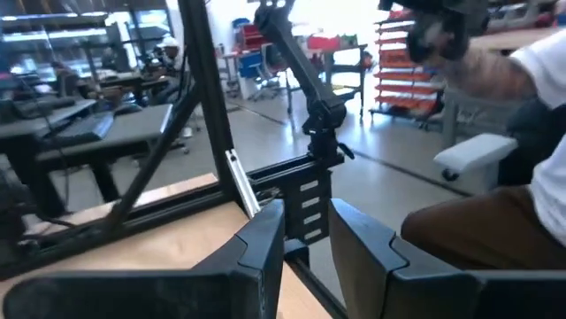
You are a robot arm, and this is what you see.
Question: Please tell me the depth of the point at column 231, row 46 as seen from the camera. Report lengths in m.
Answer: 4.935 m

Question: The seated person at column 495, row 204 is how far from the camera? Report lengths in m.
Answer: 0.674 m

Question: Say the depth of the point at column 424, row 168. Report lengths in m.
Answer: 2.453 m

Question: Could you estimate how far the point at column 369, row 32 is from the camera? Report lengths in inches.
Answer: 139.9 in

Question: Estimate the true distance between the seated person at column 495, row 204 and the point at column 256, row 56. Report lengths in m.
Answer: 4.837 m

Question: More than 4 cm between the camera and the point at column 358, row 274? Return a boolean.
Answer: true

